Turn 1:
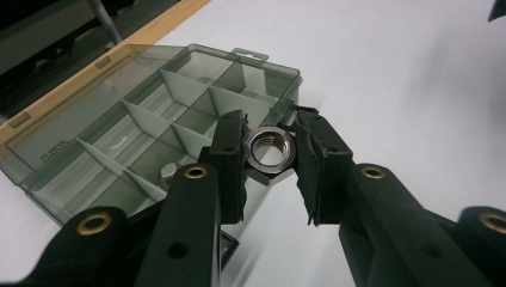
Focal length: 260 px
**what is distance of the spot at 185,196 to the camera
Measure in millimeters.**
62 mm.

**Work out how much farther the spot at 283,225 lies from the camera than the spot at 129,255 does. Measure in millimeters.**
122 mm.

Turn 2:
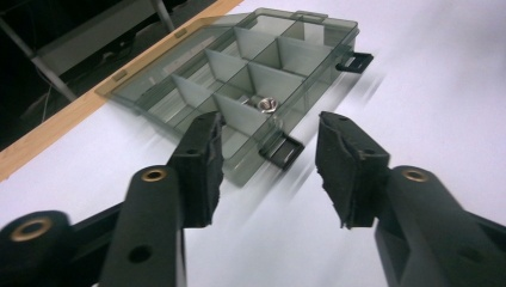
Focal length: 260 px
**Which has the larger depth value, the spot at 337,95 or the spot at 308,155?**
The spot at 337,95.

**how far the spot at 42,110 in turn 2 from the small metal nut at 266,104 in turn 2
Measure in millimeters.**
1893 mm.

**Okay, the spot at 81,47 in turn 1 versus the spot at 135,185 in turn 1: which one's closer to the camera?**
The spot at 135,185 in turn 1.

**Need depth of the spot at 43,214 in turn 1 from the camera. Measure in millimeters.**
215 mm.

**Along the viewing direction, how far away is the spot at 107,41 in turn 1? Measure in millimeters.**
1826 mm.

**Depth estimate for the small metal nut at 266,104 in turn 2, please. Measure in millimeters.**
261 mm.

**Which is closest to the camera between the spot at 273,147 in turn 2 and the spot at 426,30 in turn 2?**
The spot at 273,147 in turn 2.

